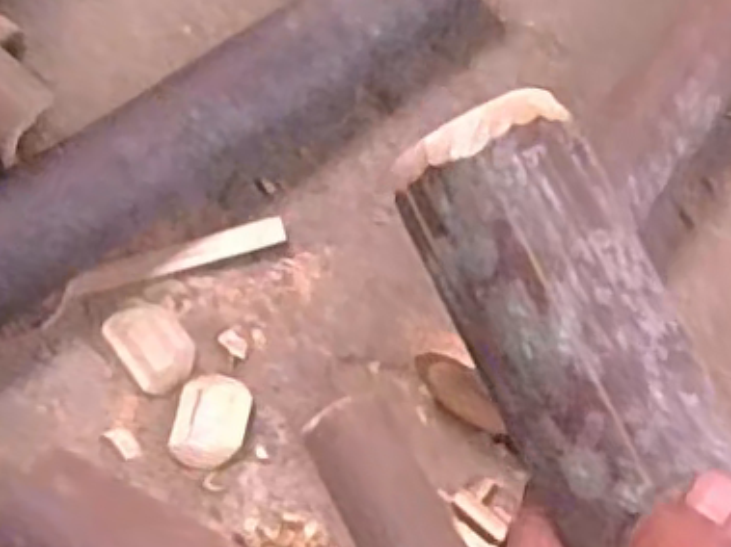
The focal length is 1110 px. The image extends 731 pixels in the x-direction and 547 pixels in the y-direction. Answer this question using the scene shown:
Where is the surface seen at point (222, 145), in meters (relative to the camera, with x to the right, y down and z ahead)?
(-0.101, -0.091, 0.791)

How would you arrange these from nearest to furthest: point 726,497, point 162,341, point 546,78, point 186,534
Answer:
point 726,497 < point 186,534 < point 162,341 < point 546,78

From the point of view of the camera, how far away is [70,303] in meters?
0.76

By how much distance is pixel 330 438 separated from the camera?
720mm

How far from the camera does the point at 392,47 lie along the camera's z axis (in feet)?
2.71

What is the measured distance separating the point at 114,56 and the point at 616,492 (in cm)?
67.2

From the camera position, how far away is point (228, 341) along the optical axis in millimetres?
762

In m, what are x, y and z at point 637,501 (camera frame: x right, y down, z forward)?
(0.078, 0.066, 0.318)

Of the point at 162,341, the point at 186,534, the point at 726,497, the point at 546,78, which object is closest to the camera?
the point at 726,497

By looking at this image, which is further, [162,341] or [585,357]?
[162,341]

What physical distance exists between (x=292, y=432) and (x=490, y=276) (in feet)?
1.42

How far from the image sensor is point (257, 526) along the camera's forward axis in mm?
709

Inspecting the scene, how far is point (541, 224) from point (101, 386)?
488mm

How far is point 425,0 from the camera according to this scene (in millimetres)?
839

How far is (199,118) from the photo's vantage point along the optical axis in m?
0.79

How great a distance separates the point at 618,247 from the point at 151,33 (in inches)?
25.82

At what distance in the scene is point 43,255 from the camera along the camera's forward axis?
760 millimetres

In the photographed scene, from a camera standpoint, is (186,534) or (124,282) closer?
(186,534)

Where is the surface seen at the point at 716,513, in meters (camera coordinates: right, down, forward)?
(0.098, 0.067, 0.306)

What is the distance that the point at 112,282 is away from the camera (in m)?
0.77

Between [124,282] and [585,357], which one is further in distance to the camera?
[124,282]

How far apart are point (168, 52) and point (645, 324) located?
2.145 feet

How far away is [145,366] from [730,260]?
0.43 meters
